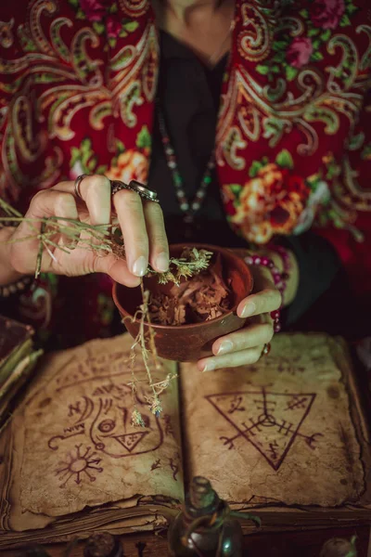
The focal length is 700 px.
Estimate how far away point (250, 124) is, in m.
0.81
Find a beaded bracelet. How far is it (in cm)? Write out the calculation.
Pixel: (275, 278)
Edge pixels: (272, 248), (280, 330)
Apparent size = sqrt((280 - 272)^2 + (330 - 248)^2) = 82 px
Actual size ≈ 9.2 cm
Distance from the camera = focal length * actual size / apparent size = 700 * 9.2 / 82 = 78.5 cm
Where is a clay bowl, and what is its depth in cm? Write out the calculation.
Pixel: (194, 331)
Edge pixels: (131, 333), (251, 283)
Apparent size = sqrt((251 - 131)^2 + (333 - 283)^2) = 130 px
Actual size ≈ 11.3 cm
Distance from the camera = focal length * actual size / apparent size = 700 * 11.3 / 130 = 60.8 cm
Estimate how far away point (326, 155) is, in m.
0.84
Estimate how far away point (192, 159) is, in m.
0.88
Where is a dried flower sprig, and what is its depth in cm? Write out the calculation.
Pixel: (184, 266)
Edge pixels: (158, 278), (211, 254)
Apparent size = sqrt((211 - 158)^2 + (278 - 254)^2) = 58 px
Actual size ≈ 5.3 cm
Distance from the camera = focal length * actual size / apparent size = 700 * 5.3 / 58 = 64.0 cm
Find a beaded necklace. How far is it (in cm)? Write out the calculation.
Pixel: (177, 176)
Edge pixels: (158, 101), (198, 210)
Apparent size = sqrt((198 - 158)^2 + (210 - 101)^2) = 116 px
Actual size ≈ 14.6 cm
Distance from the camera = focal length * actual size / apparent size = 700 * 14.6 / 116 = 88.1 cm
